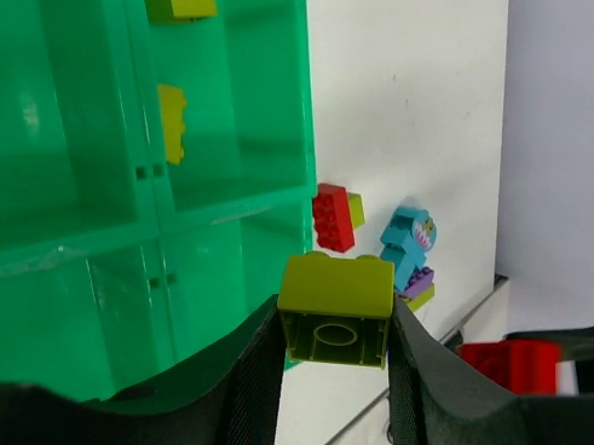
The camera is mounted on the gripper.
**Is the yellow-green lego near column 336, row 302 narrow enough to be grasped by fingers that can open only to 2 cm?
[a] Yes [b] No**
[b] No

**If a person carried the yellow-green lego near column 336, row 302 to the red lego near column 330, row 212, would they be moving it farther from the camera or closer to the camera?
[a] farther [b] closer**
[a] farther

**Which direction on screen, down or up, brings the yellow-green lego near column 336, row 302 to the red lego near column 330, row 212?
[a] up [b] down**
[a] up

